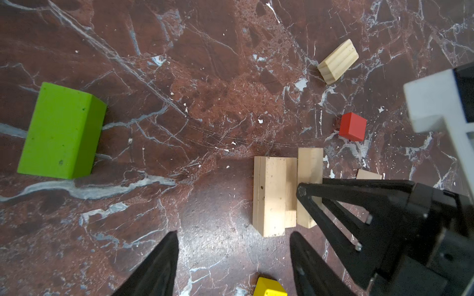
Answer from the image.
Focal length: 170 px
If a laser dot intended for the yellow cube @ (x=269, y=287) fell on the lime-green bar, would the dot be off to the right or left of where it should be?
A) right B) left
B
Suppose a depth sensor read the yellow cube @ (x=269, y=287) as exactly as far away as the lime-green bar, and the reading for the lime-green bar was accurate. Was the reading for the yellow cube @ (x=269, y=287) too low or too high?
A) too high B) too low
B
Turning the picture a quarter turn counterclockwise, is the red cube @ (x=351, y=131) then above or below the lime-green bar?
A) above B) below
A
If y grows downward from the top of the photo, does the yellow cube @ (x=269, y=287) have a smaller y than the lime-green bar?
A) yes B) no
B
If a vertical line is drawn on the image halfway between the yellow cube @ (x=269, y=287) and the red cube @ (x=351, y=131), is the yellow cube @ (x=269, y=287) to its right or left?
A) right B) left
B
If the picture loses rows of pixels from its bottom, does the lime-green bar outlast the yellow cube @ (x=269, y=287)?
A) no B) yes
B
